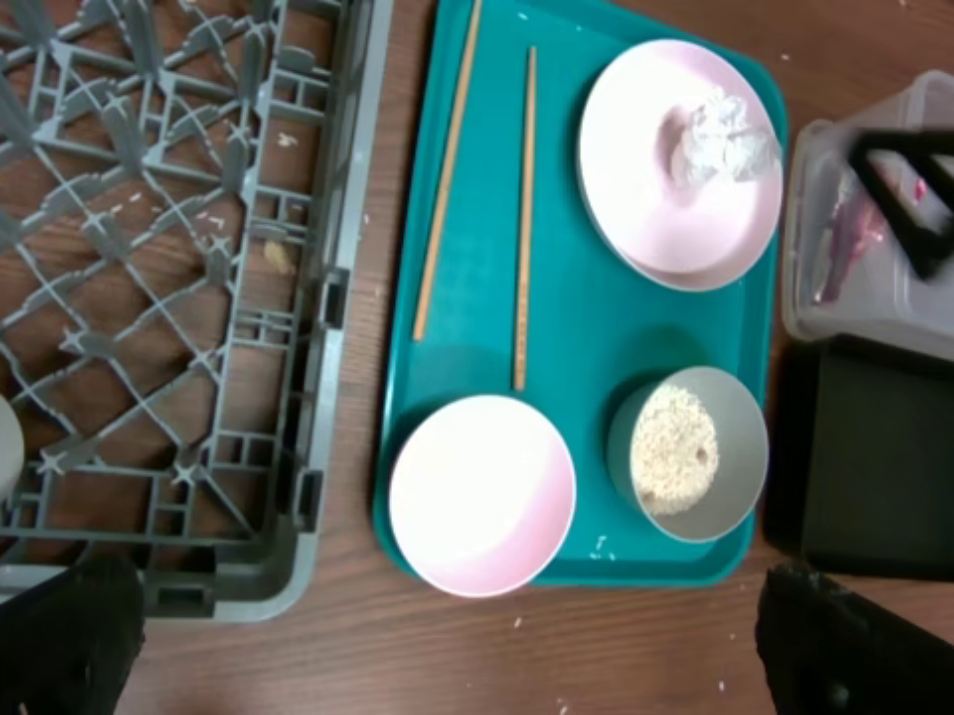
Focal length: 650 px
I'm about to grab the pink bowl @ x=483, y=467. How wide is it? 4.6 inches.
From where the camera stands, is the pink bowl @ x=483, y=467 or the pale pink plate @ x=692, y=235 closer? The pink bowl.
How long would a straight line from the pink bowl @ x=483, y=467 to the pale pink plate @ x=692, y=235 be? 9.7 inches.
